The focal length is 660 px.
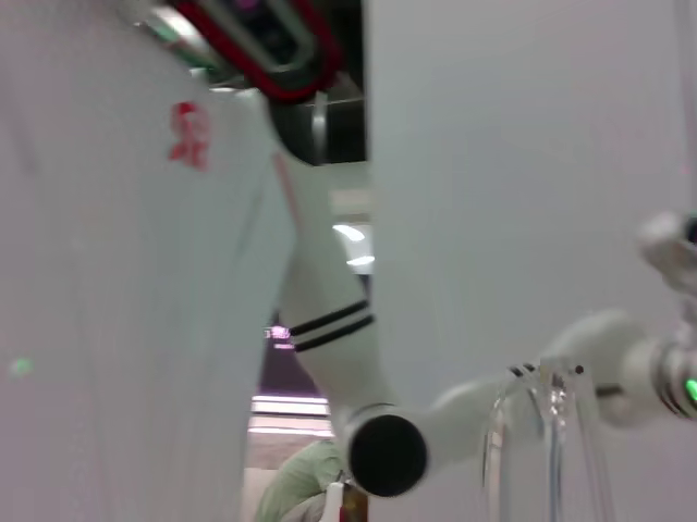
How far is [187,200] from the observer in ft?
0.883

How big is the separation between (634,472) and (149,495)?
628 millimetres

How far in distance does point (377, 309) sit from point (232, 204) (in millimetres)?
493

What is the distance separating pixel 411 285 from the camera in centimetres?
78.9

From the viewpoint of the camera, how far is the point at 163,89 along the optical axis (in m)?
0.253

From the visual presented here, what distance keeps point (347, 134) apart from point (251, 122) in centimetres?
326.2

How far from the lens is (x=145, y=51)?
0.805ft

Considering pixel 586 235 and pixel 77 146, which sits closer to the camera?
pixel 77 146

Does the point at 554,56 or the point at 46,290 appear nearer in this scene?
the point at 46,290

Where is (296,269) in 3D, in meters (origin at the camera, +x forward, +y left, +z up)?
(0.448, 0.040, -0.004)

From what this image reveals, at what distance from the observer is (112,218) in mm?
224

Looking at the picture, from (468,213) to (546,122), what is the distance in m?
0.143

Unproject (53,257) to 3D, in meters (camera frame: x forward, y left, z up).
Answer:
(0.199, 0.091, 0.002)

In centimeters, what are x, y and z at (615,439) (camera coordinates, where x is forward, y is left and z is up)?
(73.8, -28.8, -19.7)

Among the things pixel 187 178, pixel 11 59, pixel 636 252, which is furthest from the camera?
pixel 636 252

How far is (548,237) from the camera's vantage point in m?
0.771

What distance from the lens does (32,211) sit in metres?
0.193

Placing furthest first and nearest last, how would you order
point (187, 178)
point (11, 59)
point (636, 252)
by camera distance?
point (636, 252) → point (187, 178) → point (11, 59)

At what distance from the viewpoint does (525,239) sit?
775 mm

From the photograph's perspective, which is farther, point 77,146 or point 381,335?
point 381,335

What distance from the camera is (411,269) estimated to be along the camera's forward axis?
2.600 ft

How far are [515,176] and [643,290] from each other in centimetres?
19.3

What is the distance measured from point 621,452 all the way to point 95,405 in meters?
0.660
